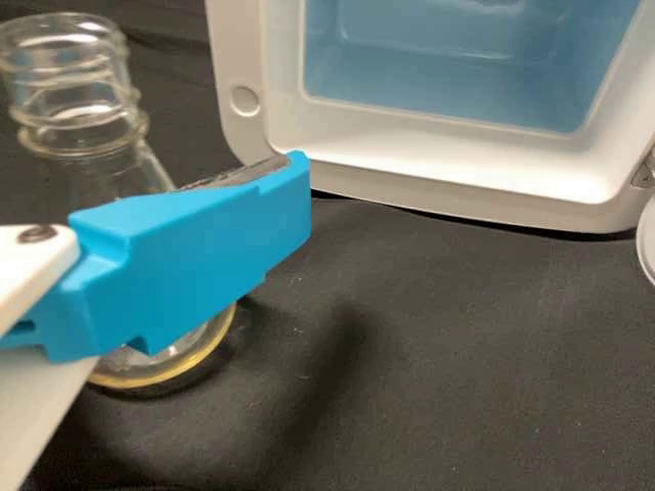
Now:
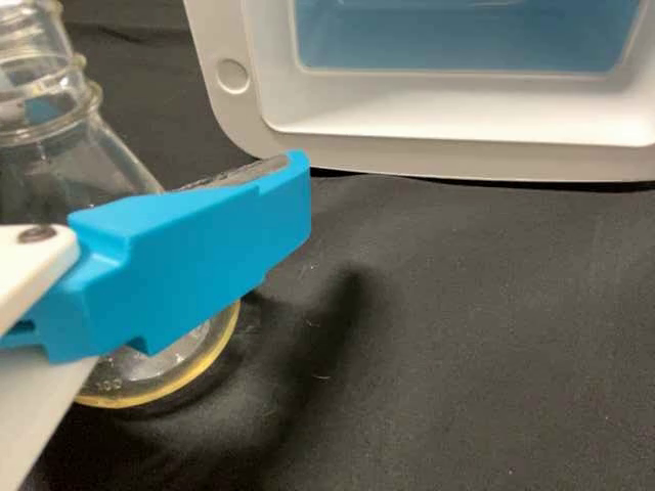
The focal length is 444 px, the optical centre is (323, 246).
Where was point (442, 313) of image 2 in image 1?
[411, 331]
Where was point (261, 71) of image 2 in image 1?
[271, 99]
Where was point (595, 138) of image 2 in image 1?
[554, 192]
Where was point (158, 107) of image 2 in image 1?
[166, 114]
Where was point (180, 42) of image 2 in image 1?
[192, 52]
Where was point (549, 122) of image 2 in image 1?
[518, 173]
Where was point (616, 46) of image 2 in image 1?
[583, 112]
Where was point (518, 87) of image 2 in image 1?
[495, 138]
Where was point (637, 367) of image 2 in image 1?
[567, 392]
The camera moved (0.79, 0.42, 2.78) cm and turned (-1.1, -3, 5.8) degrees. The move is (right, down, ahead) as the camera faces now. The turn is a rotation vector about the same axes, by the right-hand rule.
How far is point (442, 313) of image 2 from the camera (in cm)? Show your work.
In image 1: (411, 331)
Lens distortion: small
With the camera's turn undone = (411, 331) rotated by (1.1, 3, -5.8) degrees = (443, 313)
Parallax in x = 443 - 442 = 1 px, too small to triangulate
Depth: about 19.7 cm
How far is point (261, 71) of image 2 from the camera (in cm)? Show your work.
In image 1: (271, 99)
Lens distortion: small
With the camera's turn undone = (271, 99) rotated by (1.1, 3, -5.8) degrees = (279, 95)
Parallax in y = 95 - 71 = 24 px
Pixels from centre = 95 - 246 = -151 px
Depth = (focal length * move down - pixels from centre * move ahead) / parallax = (444 * 0.42 - (-151) * 2.78) / 24 = (186.48 - (-419.78)) / 24 = 606.26 / 24 = 25.3 cm
